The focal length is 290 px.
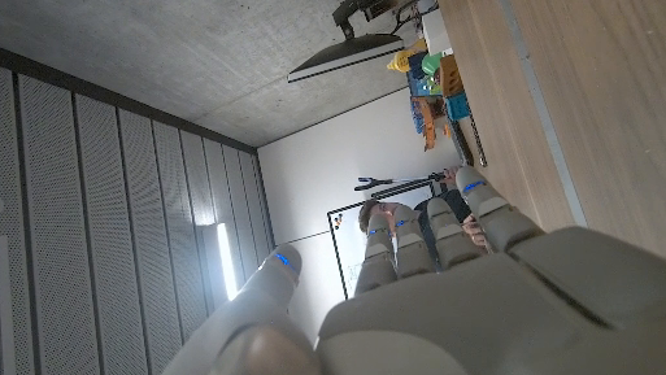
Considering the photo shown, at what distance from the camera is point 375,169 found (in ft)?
7.811

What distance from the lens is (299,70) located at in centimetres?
94.3

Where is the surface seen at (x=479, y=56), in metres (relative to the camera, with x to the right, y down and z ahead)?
(0.194, -0.158, 0.384)

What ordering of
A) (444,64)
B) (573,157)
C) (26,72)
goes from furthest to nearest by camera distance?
(26,72) → (444,64) → (573,157)

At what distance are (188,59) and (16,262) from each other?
106.1cm

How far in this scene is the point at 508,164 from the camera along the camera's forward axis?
378mm

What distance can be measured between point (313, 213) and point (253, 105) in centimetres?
94.9

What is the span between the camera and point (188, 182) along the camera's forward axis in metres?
1.934

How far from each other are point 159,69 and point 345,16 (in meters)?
1.067

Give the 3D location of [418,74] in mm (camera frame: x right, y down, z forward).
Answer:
(369, -443, 1252)

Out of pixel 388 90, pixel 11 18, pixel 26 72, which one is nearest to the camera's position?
pixel 11 18

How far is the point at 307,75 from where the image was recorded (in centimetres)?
94.0

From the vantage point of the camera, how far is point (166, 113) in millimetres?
1917

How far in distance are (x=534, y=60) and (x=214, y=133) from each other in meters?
2.366

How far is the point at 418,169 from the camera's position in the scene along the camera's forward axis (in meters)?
2.251

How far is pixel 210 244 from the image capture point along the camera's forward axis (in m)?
1.889

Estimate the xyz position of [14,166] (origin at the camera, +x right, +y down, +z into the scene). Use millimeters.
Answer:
(-1240, -72, 1147)

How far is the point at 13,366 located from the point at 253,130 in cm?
182.9

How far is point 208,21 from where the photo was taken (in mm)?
1330

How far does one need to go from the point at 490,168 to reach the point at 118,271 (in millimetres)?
1624

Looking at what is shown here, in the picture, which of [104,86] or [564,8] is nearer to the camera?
[564,8]

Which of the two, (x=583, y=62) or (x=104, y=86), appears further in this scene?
(x=104, y=86)
